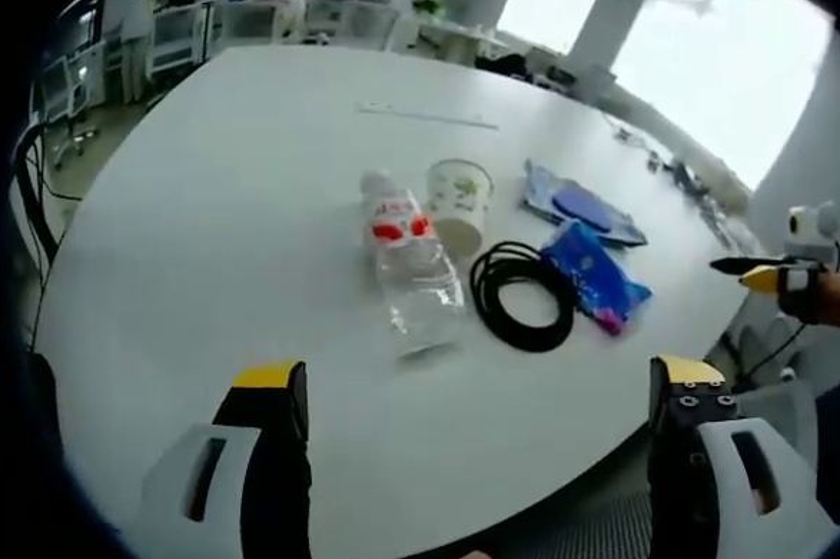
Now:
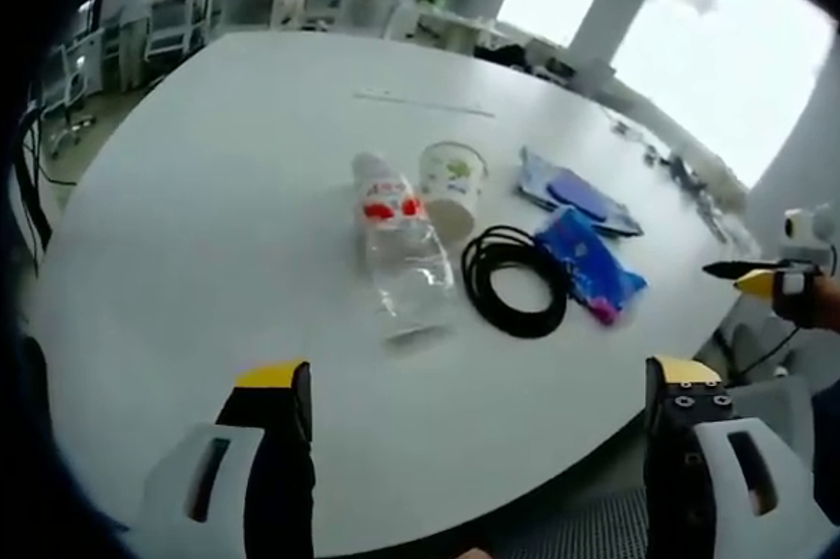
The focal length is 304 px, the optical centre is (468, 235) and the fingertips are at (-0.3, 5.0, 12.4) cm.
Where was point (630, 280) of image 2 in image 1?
[635, 291]
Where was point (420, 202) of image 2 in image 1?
[428, 221]
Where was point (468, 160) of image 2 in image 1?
[474, 177]
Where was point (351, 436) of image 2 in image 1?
[357, 448]
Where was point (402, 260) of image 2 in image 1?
[412, 280]
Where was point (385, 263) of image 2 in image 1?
[395, 282]
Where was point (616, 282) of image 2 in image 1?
[622, 293]
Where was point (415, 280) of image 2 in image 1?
[427, 300]
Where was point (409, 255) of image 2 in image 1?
[418, 275]
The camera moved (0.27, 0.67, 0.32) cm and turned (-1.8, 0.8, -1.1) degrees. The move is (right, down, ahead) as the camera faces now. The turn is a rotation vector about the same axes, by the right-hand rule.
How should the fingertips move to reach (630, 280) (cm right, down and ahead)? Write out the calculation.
Same point in image 1: (635, 291)
Lens distortion: too large to triangulate
Estimated depth ≈ 30.4 cm
Right of the camera ≈ 18.1 cm
Down from the camera ≈ 5.1 cm
From the fingertips = (right, down, depth) − fingertips = (18.1, 5.1, 30.4) − (-0.3, 5.0, 12.4) = (18.4, 0.1, 18.0) cm
Between the fingers? no
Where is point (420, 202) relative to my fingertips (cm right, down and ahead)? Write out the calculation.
Same point in image 1: (428, 221)
Lens distortion: small
Corrected for the turn = (428, 221) rotated by (1.8, -0.8, 1.1) degrees = (424, 211)
Shift in y = 211 − 202 = 9 px, too small to triangulate
Estimated depth ≈ 24.3 cm
Right of the camera = (x − centre x) × depth ÷ focal length = (420 − 468) × 24.3 ÷ 304 = -3.8 cm
Down from the camera = (y − centre y) × depth ÷ focal length = (202 − 235) × 24.3 ÷ 304 = -2.6 cm
From the fingertips = (right, down, depth) − fingertips = (-3.8, -2.6, 24.3) − (-0.3, 5.0, 12.4) = (-3.5, -7.6, 11.9) cm
Between the fingers? no
